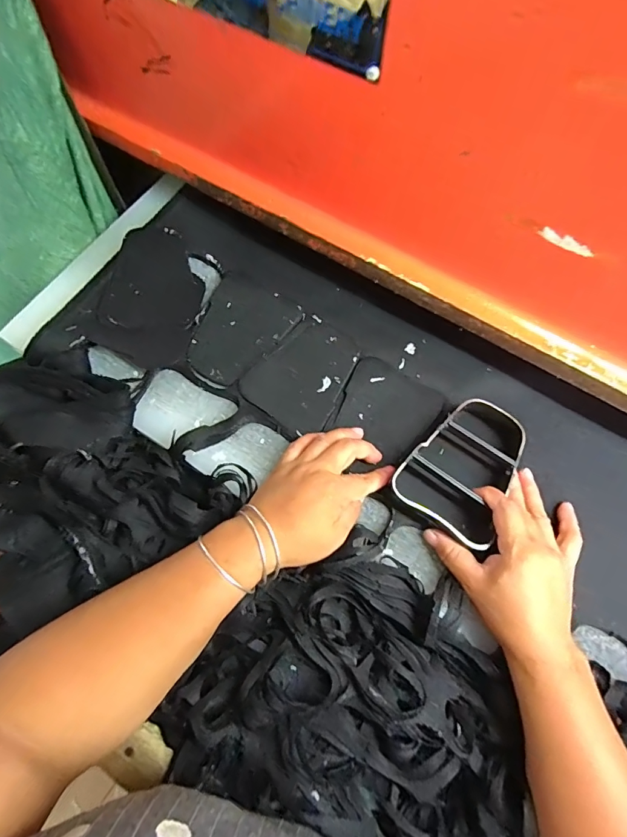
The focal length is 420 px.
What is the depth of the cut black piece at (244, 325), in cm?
46.3
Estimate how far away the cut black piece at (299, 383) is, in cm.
44.9
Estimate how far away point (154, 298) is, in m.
0.467
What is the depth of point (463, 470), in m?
0.378
